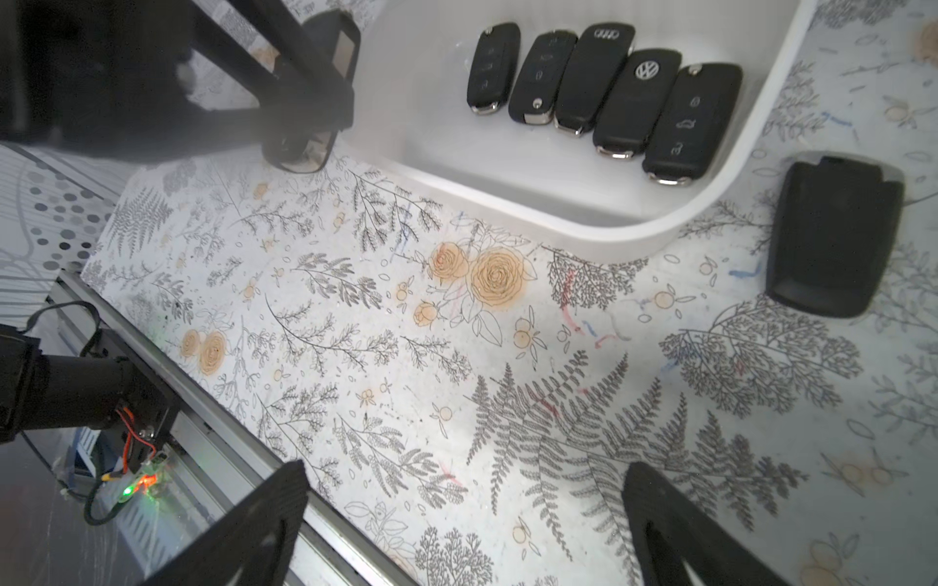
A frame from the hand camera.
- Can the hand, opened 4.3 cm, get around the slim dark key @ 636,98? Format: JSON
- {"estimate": true}
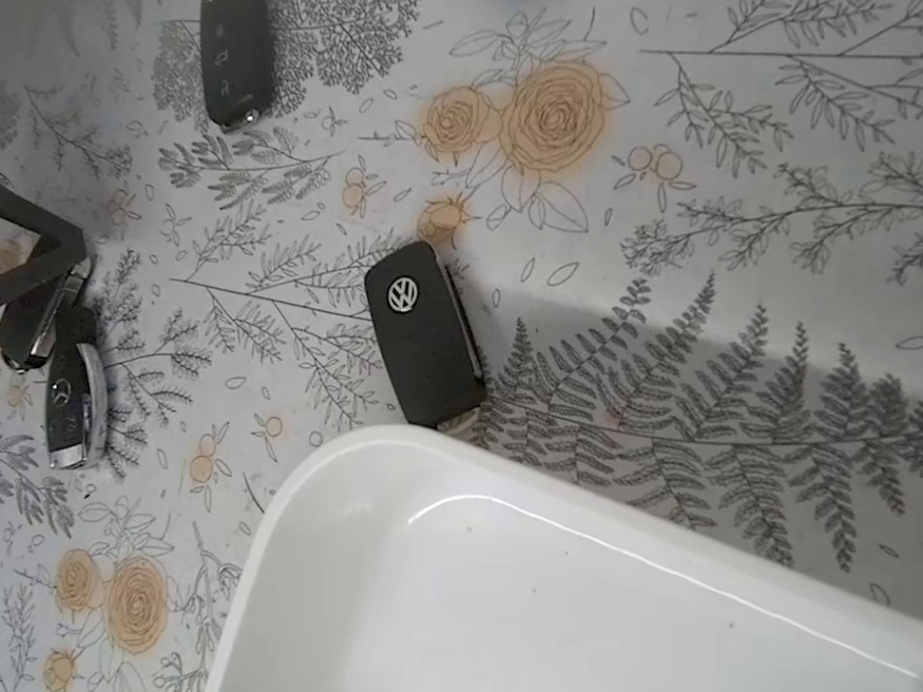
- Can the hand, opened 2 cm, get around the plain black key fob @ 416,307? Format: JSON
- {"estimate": false}
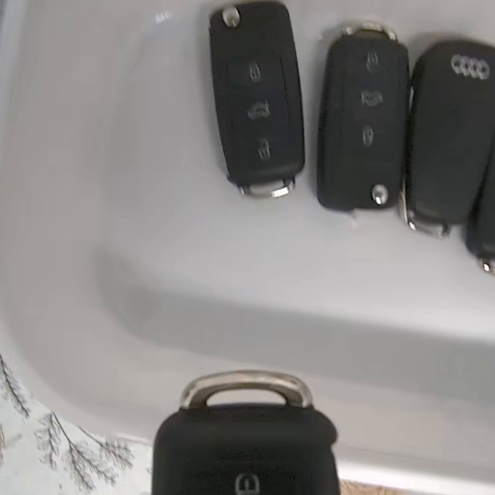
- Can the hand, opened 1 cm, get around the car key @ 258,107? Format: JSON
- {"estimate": false}
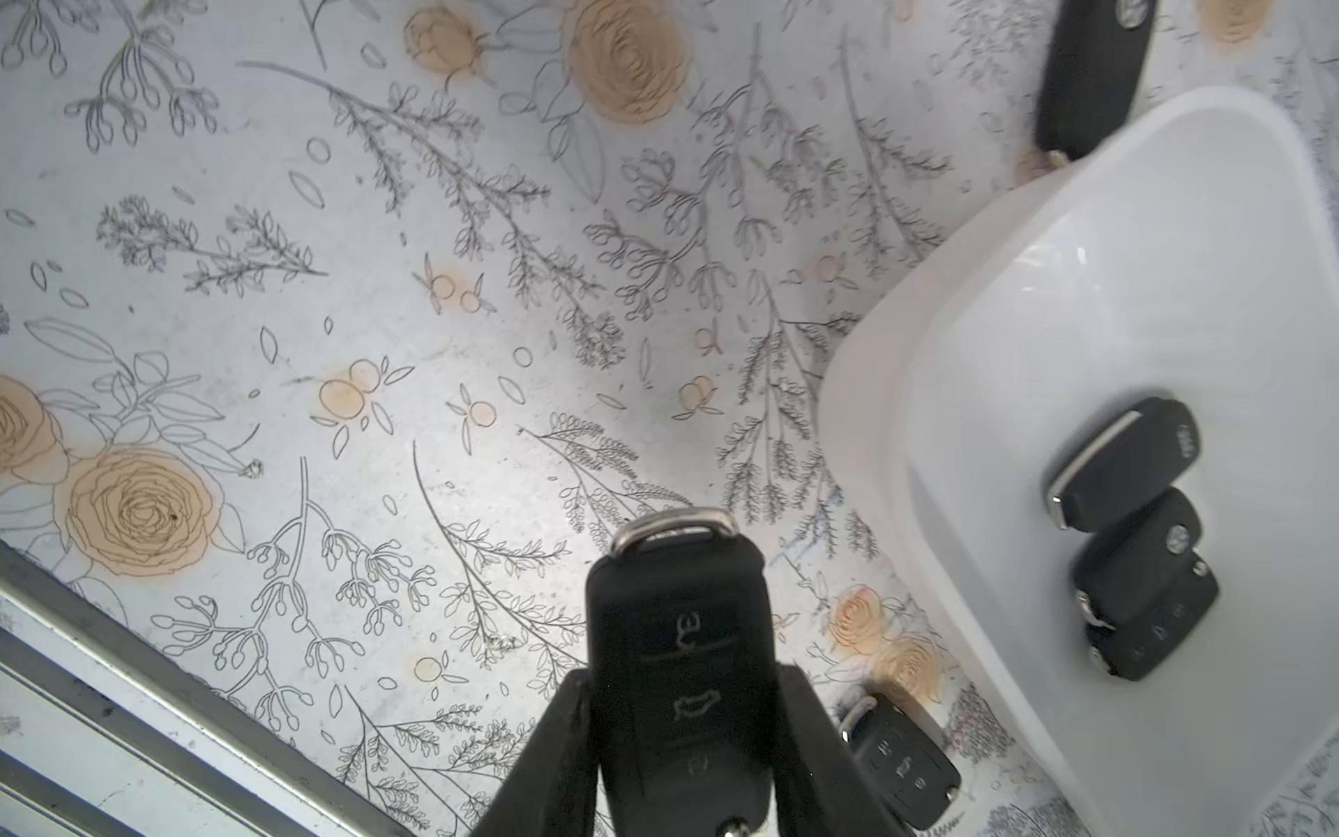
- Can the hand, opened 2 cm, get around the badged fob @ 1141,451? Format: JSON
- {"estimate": false}
